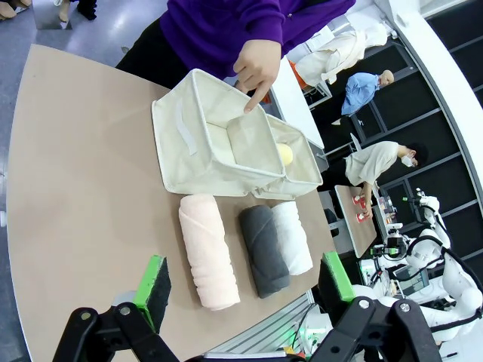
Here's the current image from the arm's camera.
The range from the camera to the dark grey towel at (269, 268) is six hundred four millimetres.
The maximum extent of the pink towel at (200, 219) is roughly two hundred fifteen millimetres.
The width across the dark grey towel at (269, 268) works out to sixty-nine millimetres.
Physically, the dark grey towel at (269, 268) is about two hundred six millimetres in length.
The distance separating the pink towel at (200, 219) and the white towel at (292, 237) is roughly three hundred forty-one millimetres.
